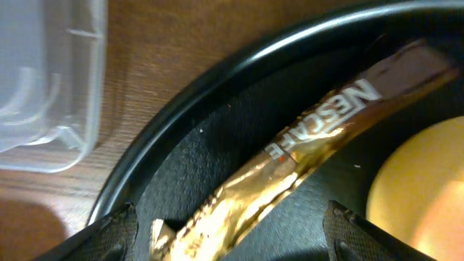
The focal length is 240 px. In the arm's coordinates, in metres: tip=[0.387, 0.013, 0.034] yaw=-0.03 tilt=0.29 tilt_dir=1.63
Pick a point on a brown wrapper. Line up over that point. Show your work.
Brown wrapper: at (416, 71)
Where the gripper would land: (230, 206)
Error right in the picture ≈ 0.072 m
Error up in the picture ≈ 0.058 m
Picture right, in the arm's axes = (cos(yaw), sin(yaw)) = (cos(-0.03), sin(-0.03)) = (1.000, -0.030)
Picture up, in the arm's axes = (-sin(yaw), cos(yaw)) = (0.030, 1.000)
Move = error right * picture right + error up * picture up = 0.072 * (1.000, -0.030) + 0.058 * (0.030, 1.000) = (0.074, 0.056) m
Goal = tip + move = (0.387, 0.013) + (0.074, 0.056) = (0.461, 0.069) m
Length of the move = sqrt(0.074^2 + 0.056^2) = 0.093 m
Lined up before the move (within 0.02 m)? 0.093 >= 0.02, so no
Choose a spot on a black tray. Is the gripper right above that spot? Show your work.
Black tray: at (230, 111)
Where the gripper would land: (230, 206)
Error right in the picture ≈ -0.001 m
Error up in the picture ≈ 0.039 m
Picture right, in the arm's axes = (cos(yaw), sin(yaw)) = (cos(-0.03), sin(-0.03)) = (1.000, -0.030)
Picture up, in the arm's axes = (-sin(yaw), cos(yaw)) = (0.030, 1.000)
Move = error right * picture right + error up * picture up = -0.001 * (1.000, -0.030) + 0.039 * (0.030, 1.000) = (0.000, 0.039) m
Goal = tip + move = (0.387, 0.013) + (0.000, 0.039) = (0.387, 0.052) m
Length of the move = sqrt(0.000^2 + 0.039^2) = 0.039 m
Lined up (within 0.02 m)? 0.039 >= 0.02, so no
